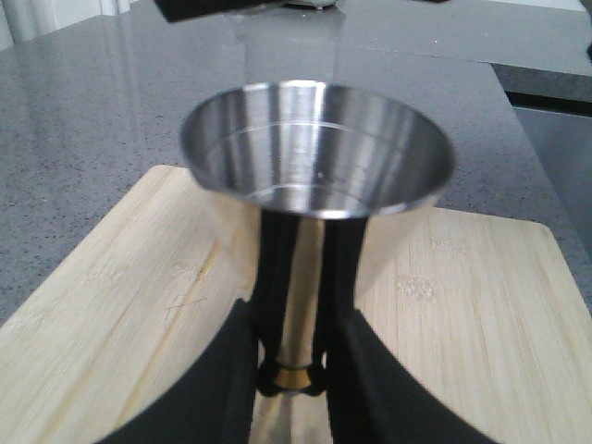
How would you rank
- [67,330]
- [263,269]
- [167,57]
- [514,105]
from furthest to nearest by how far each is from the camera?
[514,105], [167,57], [67,330], [263,269]

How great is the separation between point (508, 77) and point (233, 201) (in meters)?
0.745

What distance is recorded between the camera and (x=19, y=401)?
0.582 feet

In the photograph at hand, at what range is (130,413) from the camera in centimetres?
17.8

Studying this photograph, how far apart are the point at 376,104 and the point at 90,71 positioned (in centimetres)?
52.1

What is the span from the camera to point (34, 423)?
0.171 m

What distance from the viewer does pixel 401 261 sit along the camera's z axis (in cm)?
26.4

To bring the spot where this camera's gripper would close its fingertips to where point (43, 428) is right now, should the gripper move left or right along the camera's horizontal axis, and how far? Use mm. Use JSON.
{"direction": "left", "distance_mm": 93}

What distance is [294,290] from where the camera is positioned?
0.078 meters

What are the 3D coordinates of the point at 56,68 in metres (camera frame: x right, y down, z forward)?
(-0.279, -0.156, 0.535)

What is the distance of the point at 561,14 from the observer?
3.541ft

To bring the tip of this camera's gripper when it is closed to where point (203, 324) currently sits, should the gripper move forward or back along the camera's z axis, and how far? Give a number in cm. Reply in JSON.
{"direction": "forward", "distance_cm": 9.9}

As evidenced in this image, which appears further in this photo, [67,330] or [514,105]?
[514,105]

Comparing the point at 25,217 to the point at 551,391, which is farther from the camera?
the point at 25,217

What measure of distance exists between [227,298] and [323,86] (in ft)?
0.500

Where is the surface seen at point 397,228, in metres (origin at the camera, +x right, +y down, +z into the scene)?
(0.016, 0.004, 0.072)

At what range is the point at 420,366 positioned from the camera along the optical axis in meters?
0.204

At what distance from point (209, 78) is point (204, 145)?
490 millimetres

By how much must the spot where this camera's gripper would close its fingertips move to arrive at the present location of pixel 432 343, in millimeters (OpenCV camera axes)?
(64, 33, 99)

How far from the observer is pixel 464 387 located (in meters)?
0.198

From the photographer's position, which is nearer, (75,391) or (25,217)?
(75,391)

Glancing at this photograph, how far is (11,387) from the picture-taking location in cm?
18.2

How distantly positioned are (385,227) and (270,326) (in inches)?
1.45

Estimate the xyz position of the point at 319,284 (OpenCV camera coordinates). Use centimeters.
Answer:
(0.4, 1.4, 7.7)

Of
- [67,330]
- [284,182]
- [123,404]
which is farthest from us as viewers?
[67,330]

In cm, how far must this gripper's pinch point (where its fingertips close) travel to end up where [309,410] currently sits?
4.6

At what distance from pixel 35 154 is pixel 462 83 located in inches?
19.64
